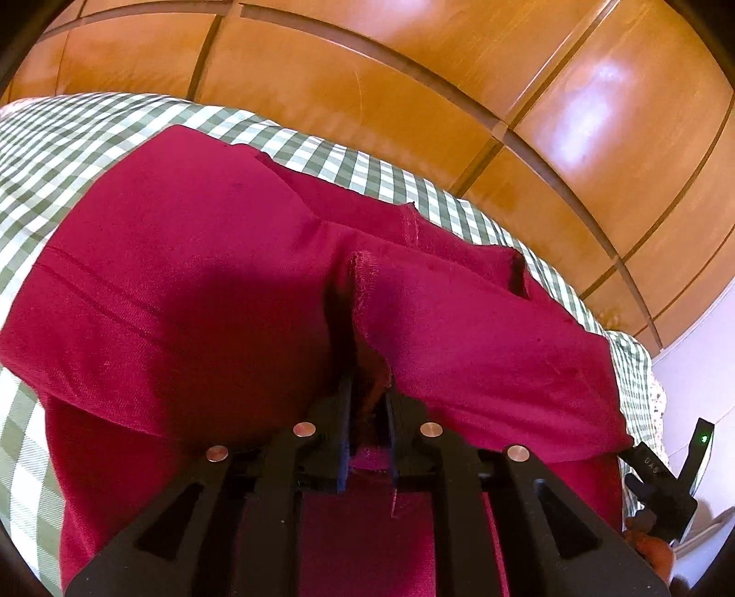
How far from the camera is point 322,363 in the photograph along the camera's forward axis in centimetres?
10.6

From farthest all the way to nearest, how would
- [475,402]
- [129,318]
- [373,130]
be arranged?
[373,130] > [475,402] > [129,318]

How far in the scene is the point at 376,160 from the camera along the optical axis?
299 mm

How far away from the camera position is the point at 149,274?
75 mm

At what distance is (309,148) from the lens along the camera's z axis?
238mm

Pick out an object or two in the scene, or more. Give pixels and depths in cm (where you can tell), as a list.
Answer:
- green-and-white checked bedcover (55, 133)
- dark red garment (207, 285): 8.9 cm
- green light (704, 438)

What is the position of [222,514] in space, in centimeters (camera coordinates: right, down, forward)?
(-3.5, 5.0, 4.8)

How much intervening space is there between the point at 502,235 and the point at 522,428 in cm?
28.6

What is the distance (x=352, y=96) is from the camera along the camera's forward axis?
0.870ft

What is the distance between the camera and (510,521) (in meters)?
0.049

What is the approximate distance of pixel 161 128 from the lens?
6.27 inches

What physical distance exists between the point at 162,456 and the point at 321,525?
0.194ft

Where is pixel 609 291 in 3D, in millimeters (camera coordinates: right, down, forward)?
(544, -36, 469)

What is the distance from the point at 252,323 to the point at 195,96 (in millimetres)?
373

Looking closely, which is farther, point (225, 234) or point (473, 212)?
point (473, 212)

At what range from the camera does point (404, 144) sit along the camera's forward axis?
1.017 feet

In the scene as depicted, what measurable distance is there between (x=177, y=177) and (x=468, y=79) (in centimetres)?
32.4

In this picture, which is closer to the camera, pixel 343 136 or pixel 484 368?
pixel 484 368
